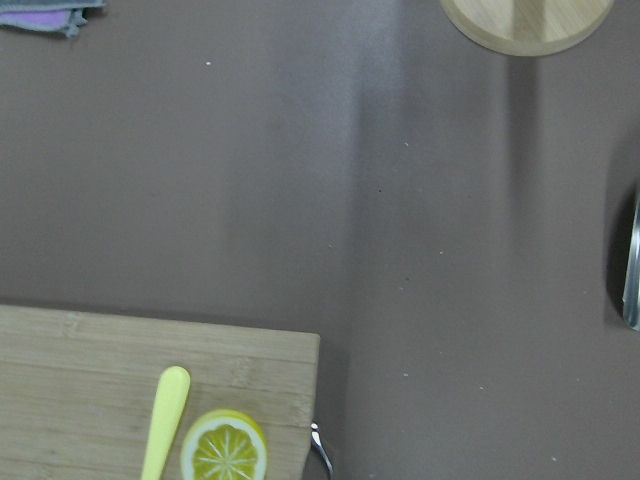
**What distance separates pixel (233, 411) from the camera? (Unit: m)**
0.328

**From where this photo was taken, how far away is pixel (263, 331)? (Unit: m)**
0.341

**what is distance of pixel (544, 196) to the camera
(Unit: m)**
0.360

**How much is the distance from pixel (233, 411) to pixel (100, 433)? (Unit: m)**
0.100

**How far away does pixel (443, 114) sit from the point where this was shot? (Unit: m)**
0.377

